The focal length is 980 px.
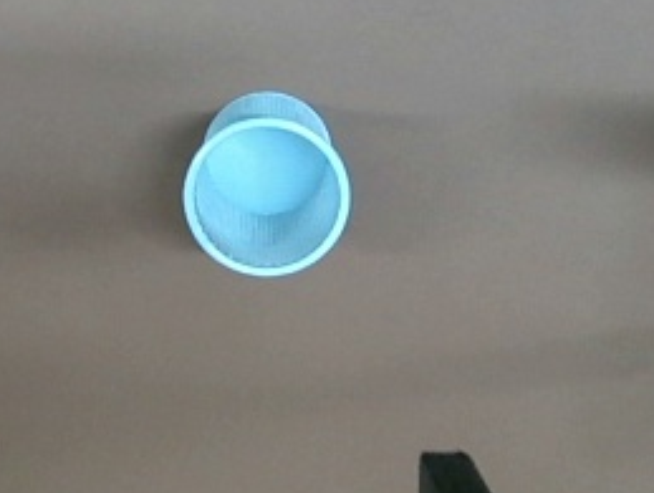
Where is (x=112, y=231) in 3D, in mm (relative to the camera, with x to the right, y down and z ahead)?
(-140, -10, 631)

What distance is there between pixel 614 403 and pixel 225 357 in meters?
0.261

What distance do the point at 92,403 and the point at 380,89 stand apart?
287mm

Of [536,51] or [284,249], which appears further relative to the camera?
[536,51]

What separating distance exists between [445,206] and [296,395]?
0.163m

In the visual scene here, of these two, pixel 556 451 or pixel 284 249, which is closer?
pixel 284 249

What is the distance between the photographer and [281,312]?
65.9 cm

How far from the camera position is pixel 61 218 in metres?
0.625

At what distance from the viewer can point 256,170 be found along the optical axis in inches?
24.29

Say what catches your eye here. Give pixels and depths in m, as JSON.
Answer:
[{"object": "blue cup", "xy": [271, 190], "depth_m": 0.622}]

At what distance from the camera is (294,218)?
23.70 inches

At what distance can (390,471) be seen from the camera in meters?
0.705

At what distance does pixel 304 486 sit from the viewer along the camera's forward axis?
0.704m

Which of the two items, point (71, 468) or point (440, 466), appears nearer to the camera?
point (440, 466)

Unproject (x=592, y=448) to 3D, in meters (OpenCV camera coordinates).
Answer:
(0.176, 0.133, 0.710)

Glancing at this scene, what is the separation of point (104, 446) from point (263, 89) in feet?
0.892

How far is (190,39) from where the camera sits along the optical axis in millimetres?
593

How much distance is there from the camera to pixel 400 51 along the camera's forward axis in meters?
0.607
